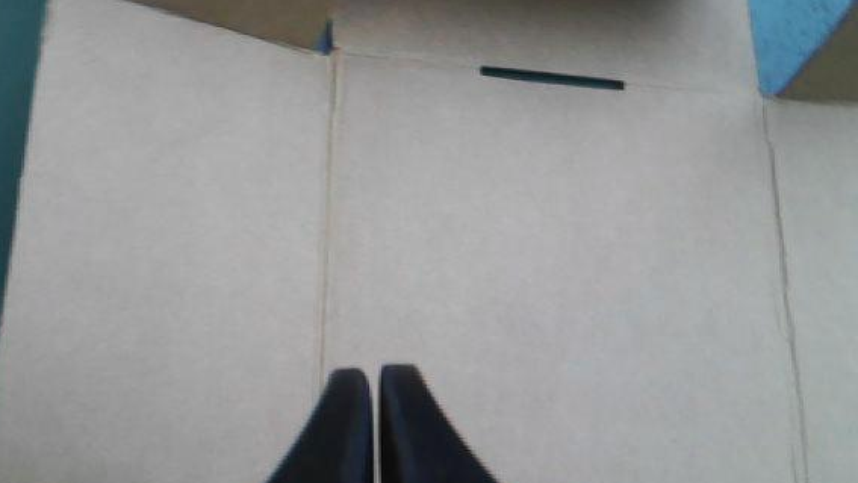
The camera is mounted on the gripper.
Prompt: By how much, and which way, is the board at pixel (x=540, y=280) off to the side of the gripper? Use a full sentence.
Response: The arm's lateral step to align the jaws with the board at pixel (x=540, y=280) is 6.2 cm to the right.

Prompt: Forward distance along the tool axis, fingertips to the board at pixel (x=540, y=280)? Use a full sentence.
Response: Along where the gripper points, the separation between its tips and the board at pixel (x=540, y=280) is 14.5 cm.

